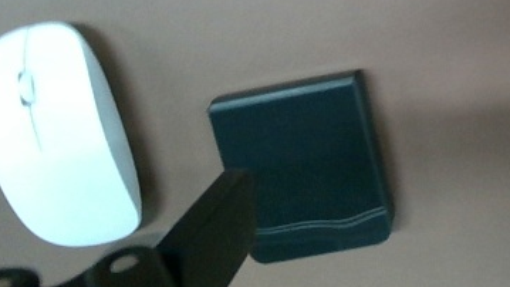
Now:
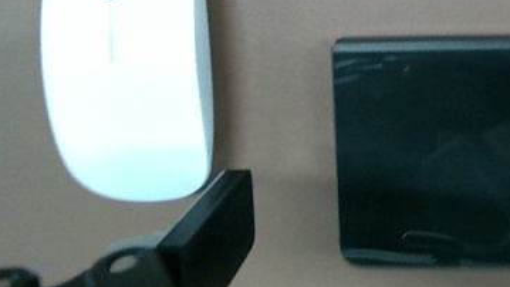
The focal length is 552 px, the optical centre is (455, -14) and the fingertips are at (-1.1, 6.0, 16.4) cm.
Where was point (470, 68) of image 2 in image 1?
[315, 105]
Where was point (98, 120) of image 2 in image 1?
[43, 193]
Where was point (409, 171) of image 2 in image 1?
[286, 188]
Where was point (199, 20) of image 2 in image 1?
[103, 104]
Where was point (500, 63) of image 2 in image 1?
[336, 98]
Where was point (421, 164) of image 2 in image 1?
[294, 181]
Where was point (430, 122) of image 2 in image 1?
[294, 150]
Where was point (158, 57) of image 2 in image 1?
[75, 141]
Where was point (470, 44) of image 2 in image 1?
[313, 87]
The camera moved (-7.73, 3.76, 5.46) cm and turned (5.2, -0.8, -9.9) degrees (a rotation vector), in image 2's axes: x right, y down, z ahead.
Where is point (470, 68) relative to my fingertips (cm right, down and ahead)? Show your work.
Match in image 1: (315, 105)
Lens distortion: small
Corrected for the turn = (315, 105) rotated by (-5.2, 0.8, 9.9) degrees = (297, 132)
Shift in x = 297 - 470 = -173 px
Pixels from centre = 297 - 455 = -158 px
Depth = (focal length * move right - pixels from centre * move ahead) / shift = (552 * (-7.73) - (-158) * 5.46) / (-173) = (-4266.96 - (-862.68)) / (-173) = -3404.28 / (-173) = 19.7 cm
Right of the camera = (x - centre x) * depth / focal length = (470 - 455) * 19.7 / 552 = 0.5 cm
Down from the camera = (y - centre y) * depth / focal length = (68 - (-14)) * 19.7 / 552 = 2.9 cm
Offset = (right, down, depth) - fingertips = (0.5, 2.9, 19.7) - (-1.1, 6.0, 16.4) = (1.6, -3.1, 3.3) cm
Between the fingers? no
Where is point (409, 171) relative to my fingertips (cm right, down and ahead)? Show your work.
Match in image 1: (286, 188)
Lens distortion: small
Corrected for the turn = (286, 188) rotated by (-5.2, 0.8, 9.9) degrees = (251, 213)
Shift in x = 251 - 409 = -158 px
Pixels from centre = 251 - 455 = -204 px
Depth = (focal length * move right - pixels from centre * move ahead) / shift = (552 * (-7.73) - (-204) * 5.46) / (-158) = (-4266.96 - (-1113.84)) / (-158) = -3153.12 / (-158) = 20.0 cm
Right of the camera = (x - centre x) * depth / focal length = (409 - 455) * 20.0 / 552 = -1.7 cm
Down from the camera = (y - centre y) * depth / focal length = (171 - (-14)) * 20.0 / 552 = 6.7 cm
Offset = (right, down, depth) - fingertips = (-1.7, 6.7, 20.0) - (-1.1, 6.0, 16.4) = (-0.6, 0.7, 3.6) cm
Between the fingers? no
